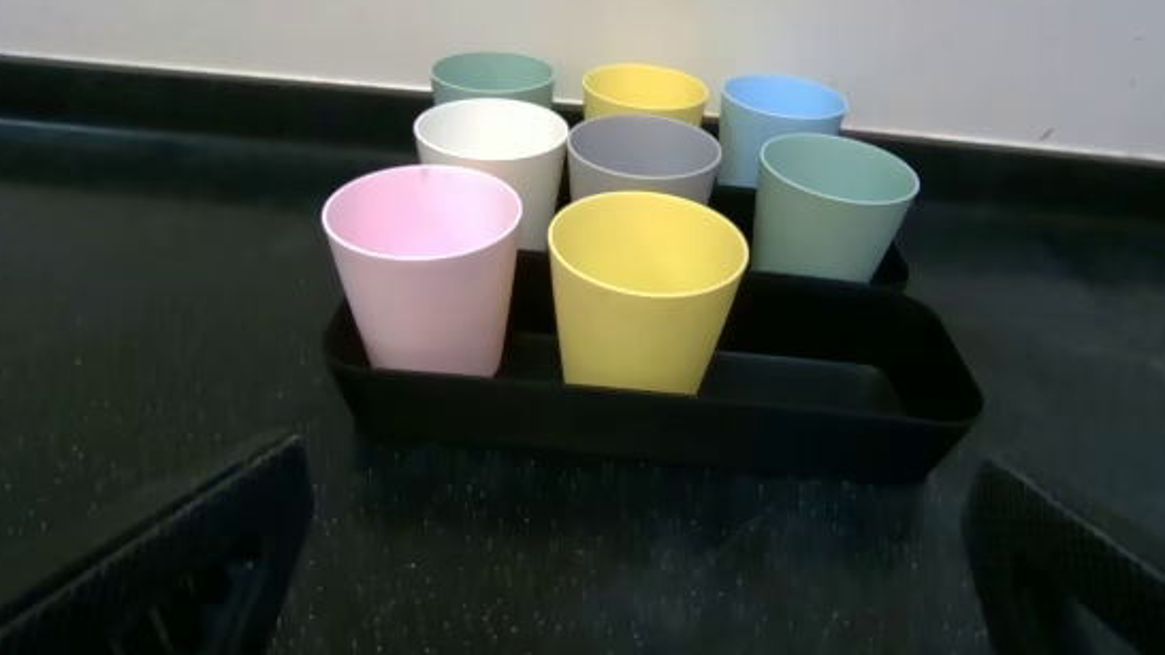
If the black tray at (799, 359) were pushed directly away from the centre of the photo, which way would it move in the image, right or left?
Right.
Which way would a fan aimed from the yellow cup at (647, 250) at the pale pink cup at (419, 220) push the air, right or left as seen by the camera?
Left.
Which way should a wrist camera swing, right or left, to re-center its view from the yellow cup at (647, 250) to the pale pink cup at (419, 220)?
Left.
